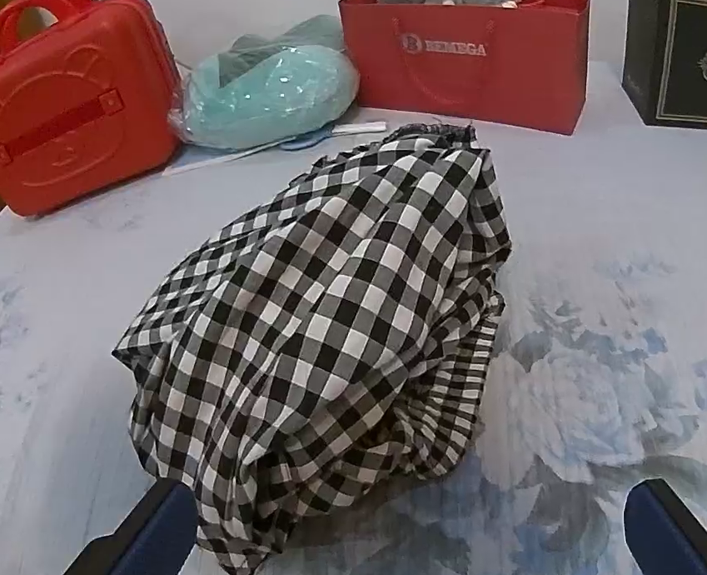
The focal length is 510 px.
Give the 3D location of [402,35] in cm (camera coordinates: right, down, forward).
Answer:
(4.7, -27.8, 51.9)

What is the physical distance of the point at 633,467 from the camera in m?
0.265

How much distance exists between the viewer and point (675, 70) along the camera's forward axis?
0.445 meters

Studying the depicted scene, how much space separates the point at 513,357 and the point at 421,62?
0.360 meters

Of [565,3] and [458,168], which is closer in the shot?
[458,168]

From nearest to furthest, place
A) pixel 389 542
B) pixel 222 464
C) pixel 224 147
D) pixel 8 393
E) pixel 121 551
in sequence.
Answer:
pixel 121 551, pixel 222 464, pixel 389 542, pixel 8 393, pixel 224 147

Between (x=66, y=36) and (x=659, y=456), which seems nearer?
(x=659, y=456)

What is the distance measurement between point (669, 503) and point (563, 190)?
16.12 inches

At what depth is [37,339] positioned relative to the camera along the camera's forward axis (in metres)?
0.481

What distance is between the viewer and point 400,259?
0.750 feet

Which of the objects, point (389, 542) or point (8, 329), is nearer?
point (389, 542)

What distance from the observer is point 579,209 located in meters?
0.427

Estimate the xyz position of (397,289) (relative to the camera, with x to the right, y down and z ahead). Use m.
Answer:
(0.019, 0.001, 0.226)

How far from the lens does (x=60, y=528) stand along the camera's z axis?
31.9cm

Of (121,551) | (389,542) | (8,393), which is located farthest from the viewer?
(8,393)

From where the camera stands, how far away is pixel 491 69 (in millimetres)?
497

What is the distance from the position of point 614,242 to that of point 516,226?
86 mm

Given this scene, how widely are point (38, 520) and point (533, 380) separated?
0.395 meters

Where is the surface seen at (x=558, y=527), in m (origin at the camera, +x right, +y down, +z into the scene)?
(0.114, 0.136, 0.253)

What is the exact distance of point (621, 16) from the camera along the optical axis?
68.6 cm

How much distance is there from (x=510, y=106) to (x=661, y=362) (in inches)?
13.02

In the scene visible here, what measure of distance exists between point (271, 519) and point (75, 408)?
10.26 inches

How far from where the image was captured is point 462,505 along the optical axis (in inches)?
10.88
